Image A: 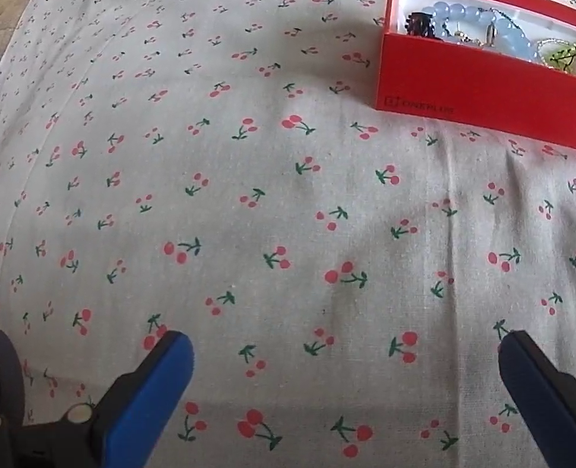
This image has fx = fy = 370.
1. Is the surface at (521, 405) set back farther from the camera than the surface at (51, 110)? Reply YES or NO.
NO
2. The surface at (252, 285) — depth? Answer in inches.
about 6.3 inches
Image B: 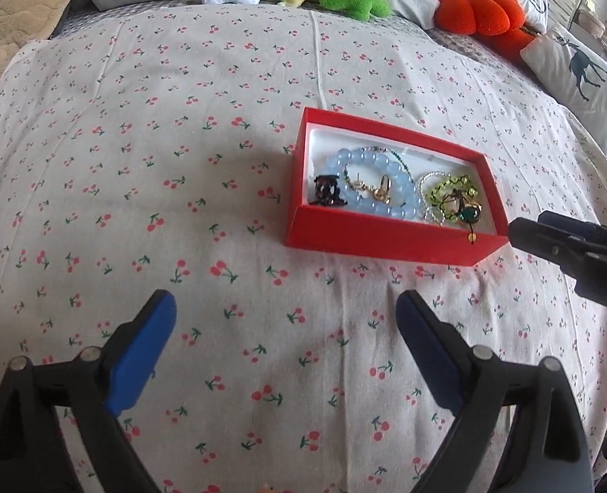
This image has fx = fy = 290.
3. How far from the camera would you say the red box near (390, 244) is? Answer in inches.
about 7.8 inches
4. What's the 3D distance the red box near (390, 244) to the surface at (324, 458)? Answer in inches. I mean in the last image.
about 5.9 inches
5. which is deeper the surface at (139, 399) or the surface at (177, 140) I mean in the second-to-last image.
the surface at (177, 140)
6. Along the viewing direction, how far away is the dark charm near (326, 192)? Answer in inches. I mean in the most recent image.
about 6.8 inches
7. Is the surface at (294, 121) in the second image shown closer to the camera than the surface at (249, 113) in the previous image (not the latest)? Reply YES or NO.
NO
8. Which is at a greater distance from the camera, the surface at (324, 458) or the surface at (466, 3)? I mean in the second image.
the surface at (466, 3)
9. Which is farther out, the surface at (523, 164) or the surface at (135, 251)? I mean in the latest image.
the surface at (523, 164)
